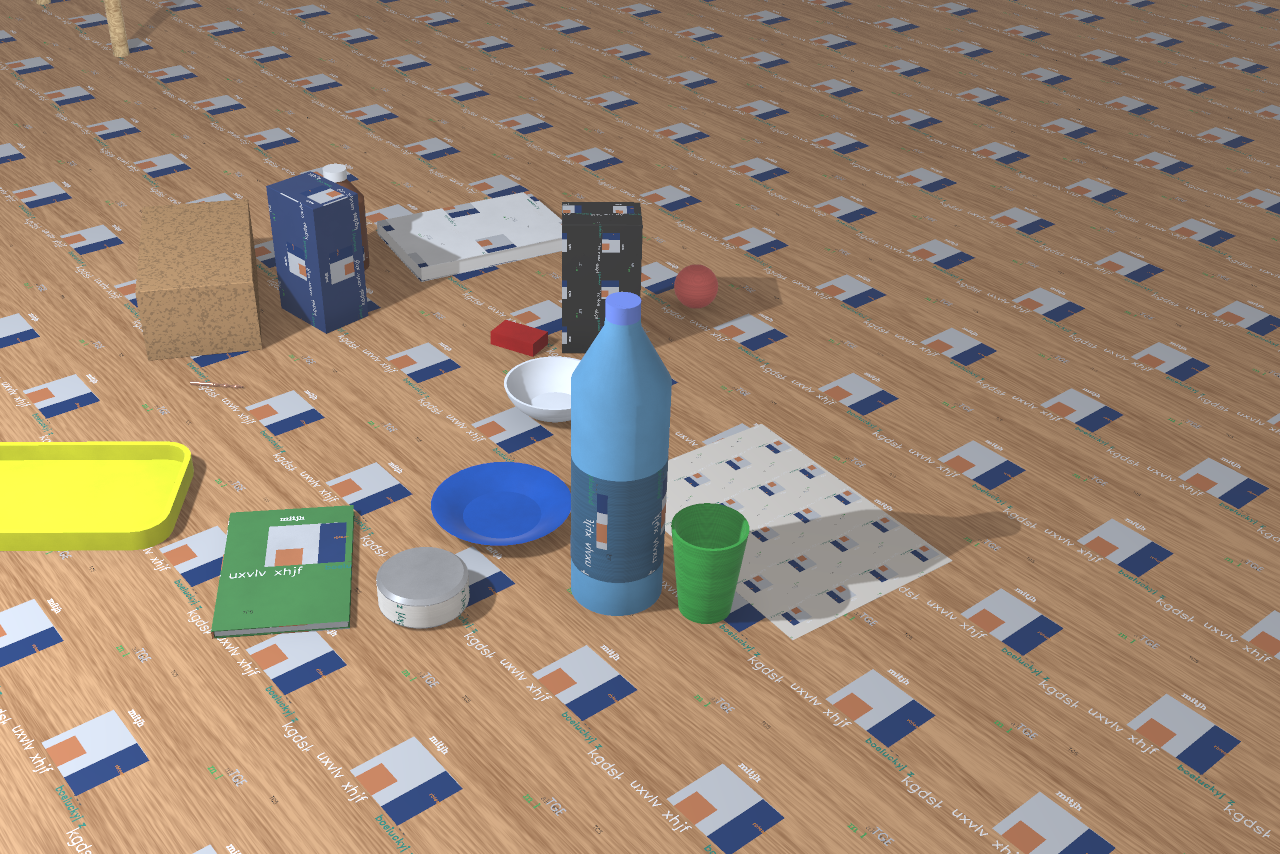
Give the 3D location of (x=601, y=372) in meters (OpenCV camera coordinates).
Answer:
(-0.033, -0.046, 1.200)

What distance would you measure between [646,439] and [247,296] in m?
0.67

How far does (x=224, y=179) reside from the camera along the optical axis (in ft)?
6.98

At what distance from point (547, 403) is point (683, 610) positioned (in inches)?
15.30

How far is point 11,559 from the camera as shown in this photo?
1.37 metres

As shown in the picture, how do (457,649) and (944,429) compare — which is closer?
(457,649)

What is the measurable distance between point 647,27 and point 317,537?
169.1 cm

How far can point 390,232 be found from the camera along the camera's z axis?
1.95 m

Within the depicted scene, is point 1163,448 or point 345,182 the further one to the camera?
point 345,182

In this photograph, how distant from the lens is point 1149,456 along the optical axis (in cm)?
157.5

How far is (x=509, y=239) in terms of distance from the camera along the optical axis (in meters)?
1.94

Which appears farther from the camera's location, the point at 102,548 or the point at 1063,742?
the point at 102,548

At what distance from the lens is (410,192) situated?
210.8 centimetres

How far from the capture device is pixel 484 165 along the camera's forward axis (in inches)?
86.61

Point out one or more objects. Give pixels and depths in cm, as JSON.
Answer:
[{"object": "box", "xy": [597, 265], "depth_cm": 166.3}]

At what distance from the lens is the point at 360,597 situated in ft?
4.39

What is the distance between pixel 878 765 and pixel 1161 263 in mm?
1089

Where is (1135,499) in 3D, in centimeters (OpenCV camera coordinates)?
(52.7, 7.7, 150.6)
